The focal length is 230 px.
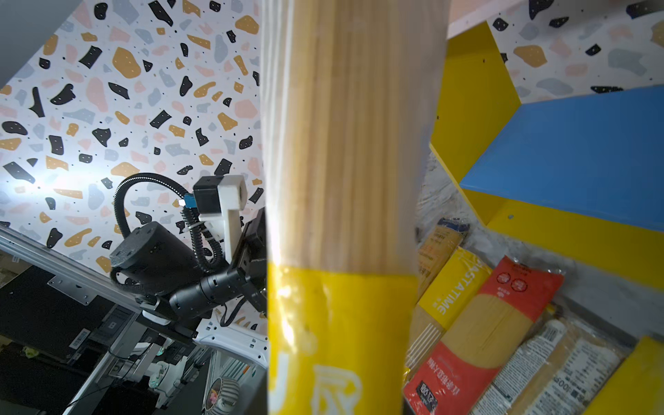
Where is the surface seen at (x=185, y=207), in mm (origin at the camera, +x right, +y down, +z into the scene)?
(-154, 2, 254)

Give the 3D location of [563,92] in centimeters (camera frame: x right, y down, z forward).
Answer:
(49.7, -22.2, 48.7)

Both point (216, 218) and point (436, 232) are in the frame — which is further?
point (436, 232)

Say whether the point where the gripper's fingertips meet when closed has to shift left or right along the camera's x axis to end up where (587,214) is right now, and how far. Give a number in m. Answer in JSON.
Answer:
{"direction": "right", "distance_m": 0.326}

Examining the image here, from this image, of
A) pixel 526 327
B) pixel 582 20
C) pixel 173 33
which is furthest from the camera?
pixel 173 33

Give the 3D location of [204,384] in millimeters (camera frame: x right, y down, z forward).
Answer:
(-534, 730, 1016)

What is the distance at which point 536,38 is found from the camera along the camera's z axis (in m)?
0.451

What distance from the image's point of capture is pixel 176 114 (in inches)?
25.48

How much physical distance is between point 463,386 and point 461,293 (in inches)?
5.96

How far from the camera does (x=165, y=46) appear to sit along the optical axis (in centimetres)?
60.8

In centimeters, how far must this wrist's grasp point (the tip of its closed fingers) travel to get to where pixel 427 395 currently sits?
38.8

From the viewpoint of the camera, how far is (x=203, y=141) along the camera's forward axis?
0.681 m

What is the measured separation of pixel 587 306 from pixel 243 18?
92.4 centimetres

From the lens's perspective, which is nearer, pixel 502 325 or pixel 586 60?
pixel 502 325

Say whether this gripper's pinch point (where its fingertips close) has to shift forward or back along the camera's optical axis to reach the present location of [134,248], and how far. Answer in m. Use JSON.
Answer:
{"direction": "forward", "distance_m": 0.149}

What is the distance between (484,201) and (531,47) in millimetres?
301

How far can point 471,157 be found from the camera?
17.91 inches

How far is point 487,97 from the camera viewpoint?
433mm

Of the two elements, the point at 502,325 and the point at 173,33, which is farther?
the point at 173,33

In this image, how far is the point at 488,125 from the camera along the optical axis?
1.474 ft

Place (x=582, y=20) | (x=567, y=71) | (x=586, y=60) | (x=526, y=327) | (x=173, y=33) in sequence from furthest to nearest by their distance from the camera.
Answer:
1. (x=173, y=33)
2. (x=567, y=71)
3. (x=586, y=60)
4. (x=582, y=20)
5. (x=526, y=327)

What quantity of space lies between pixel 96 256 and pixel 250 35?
72.9 centimetres

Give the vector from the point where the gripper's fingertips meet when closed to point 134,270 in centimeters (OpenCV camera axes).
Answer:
(-20.0, 1.3, 14.7)

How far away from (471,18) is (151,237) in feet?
1.230

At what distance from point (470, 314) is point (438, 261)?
14.7 centimetres

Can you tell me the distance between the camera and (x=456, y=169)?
1.475ft

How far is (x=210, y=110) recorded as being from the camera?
2.193ft
